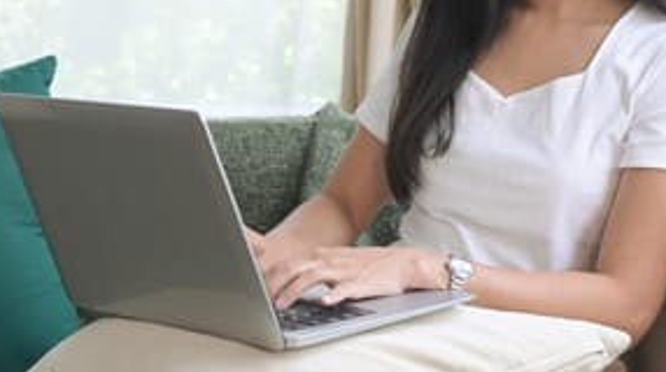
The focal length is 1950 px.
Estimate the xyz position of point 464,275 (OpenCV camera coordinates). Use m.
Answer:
(0.13, 0.09, 2.03)

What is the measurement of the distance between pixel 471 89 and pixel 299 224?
0.28 metres

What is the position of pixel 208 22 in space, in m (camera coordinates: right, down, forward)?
(-0.22, -0.30, 3.51)

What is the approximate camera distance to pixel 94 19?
3.47 metres

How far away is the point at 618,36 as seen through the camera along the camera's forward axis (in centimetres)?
219

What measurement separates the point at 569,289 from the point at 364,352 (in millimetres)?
306

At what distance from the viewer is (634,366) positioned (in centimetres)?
224

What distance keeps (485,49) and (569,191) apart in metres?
0.25

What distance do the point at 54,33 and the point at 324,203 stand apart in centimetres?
120

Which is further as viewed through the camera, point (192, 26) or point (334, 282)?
point (192, 26)

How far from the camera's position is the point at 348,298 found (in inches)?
76.6

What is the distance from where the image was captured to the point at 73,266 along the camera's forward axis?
6.60 feet

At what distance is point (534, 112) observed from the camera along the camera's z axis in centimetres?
219

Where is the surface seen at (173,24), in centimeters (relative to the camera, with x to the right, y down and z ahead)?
(-29, -29, 350)

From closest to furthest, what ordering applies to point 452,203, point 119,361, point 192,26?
point 119,361 < point 452,203 < point 192,26

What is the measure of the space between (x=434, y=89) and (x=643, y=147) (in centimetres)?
29

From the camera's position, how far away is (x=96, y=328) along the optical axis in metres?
1.97

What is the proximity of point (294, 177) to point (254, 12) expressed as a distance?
34.4 inches

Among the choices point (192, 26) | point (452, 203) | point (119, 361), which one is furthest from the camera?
point (192, 26)

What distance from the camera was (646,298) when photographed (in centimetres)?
205

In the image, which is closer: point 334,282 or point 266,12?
point 334,282

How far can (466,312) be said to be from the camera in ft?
6.30

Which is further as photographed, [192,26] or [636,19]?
[192,26]
